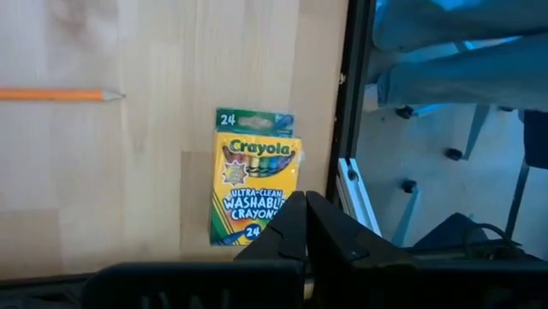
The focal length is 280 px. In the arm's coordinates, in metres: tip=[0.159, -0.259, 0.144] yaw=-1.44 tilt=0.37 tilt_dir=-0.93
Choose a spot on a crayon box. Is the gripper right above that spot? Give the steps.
Crayon box: pixel (258, 159)
Spot straight below the gripper: (241, 156)
Offset right in the image ≈ 0.014 m
Offset up in the image ≈ -0.003 m
Image right, in the arm's axes = (cos(yaw), sin(yaw)) = (cos(-1.44), sin(-1.44)) = (0.130, -0.991)
Image up, in the arm's axes = (-sin(yaw), cos(yaw)) = (0.991, 0.130)
Move = offset right · image right + offset up · image up = 0.014 · (0.130, -0.991) + (-0.003) · (0.991, 0.130) = (-0.001, -0.014) m
Target = tip + move = (0.159, -0.259) + (-0.001, -0.014) = (0.158, -0.273) m
Length of the move = √((-0.001)² + (-0.014)²) = 0.014 m
Lined up (within 0.02 m)? 0.014 < 0.02, so yes
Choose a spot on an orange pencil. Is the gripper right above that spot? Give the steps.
Orange pencil: pixel (35, 95)
Spot straight below the gripper: (241, 156)
Offset right in the image ≈ -0.144 m
Offset up in the image ≈ 0.048 m
Image right, in the arm's axes = (cos(yaw), sin(yaw)) = (cos(-1.44), sin(-1.44)) = (0.130, -0.991)
Image up, in the arm's axes = (-sin(yaw), cos(yaw)) = (0.991, 0.130)
Move = offset right · image right + offset up · image up = -0.144 · (0.130, -0.991) + 0.048 · (0.991, 0.130) = (0.029, 0.149) m
Target = tip + move = (0.159, -0.259) + (0.029, 0.149) = (0.188, -0.110) m
Length of the move = √(0.029² + 0.149²) = 0.152 m
Lined up (within 0.02 m)? 0.152 ≥ 0.02, so no
